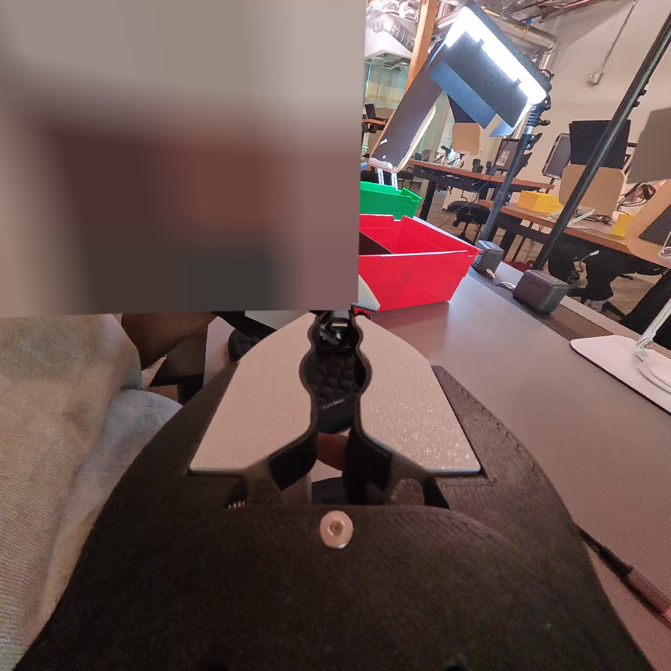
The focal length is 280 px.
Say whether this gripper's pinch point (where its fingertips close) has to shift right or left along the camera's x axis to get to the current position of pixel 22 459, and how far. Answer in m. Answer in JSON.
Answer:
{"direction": "left", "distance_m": 0.135}

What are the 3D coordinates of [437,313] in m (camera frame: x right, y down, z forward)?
(0.177, -0.038, 0.487)

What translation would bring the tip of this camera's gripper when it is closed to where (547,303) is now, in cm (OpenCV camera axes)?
(40.5, -5.3, 39.1)

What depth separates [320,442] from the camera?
0.806 ft

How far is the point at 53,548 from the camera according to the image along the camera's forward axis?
13.0 cm

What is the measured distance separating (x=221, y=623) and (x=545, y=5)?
6.537 meters

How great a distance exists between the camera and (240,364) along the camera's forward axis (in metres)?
0.094

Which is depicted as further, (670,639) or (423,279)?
(423,279)

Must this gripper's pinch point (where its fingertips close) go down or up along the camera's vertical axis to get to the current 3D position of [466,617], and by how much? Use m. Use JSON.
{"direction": "down", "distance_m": 0.049}

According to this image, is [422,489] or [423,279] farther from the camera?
[423,279]

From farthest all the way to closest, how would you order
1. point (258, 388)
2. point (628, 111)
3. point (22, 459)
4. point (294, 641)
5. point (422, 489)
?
point (628, 111) > point (22, 459) > point (258, 388) > point (422, 489) > point (294, 641)

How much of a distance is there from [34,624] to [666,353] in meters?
0.794

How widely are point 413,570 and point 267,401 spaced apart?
51 millimetres

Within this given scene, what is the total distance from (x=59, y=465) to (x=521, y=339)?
54.0 cm

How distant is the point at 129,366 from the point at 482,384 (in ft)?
1.243

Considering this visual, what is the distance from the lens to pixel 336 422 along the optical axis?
257 mm

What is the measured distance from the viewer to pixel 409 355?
0.100m

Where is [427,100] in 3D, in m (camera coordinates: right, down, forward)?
(0.323, -0.829, 0.992)

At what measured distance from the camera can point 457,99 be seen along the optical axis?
85.5 cm

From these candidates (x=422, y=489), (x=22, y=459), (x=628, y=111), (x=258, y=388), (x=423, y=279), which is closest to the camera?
(x=422, y=489)

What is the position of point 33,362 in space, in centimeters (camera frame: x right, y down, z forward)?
(-15.5, 1.4, 14.4)

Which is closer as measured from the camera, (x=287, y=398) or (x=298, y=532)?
(x=298, y=532)

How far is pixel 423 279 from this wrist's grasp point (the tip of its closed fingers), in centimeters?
34.5

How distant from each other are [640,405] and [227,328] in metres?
0.542

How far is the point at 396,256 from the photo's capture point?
1.268 ft

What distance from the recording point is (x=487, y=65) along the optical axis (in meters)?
0.640

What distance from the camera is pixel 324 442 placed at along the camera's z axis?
0.805ft
